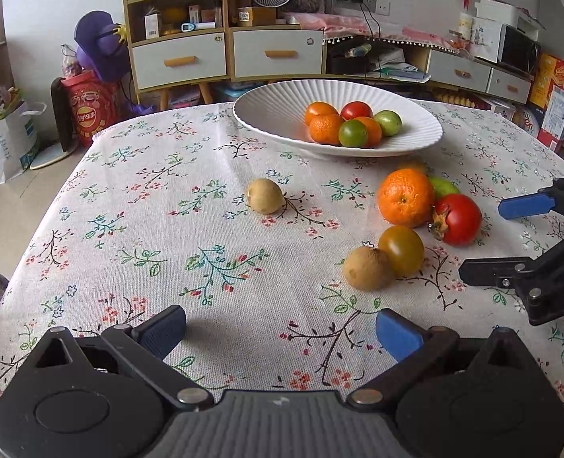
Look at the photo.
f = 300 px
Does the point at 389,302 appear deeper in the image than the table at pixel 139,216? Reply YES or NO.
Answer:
NO
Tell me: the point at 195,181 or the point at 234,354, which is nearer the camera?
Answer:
the point at 234,354
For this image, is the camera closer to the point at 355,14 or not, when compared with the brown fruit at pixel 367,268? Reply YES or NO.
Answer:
NO
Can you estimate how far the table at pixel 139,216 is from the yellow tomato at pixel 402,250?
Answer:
0.19 m
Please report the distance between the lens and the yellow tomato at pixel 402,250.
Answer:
0.16 m
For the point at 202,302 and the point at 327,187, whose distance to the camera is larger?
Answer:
the point at 327,187
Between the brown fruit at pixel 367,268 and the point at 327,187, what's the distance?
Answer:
0.11 m
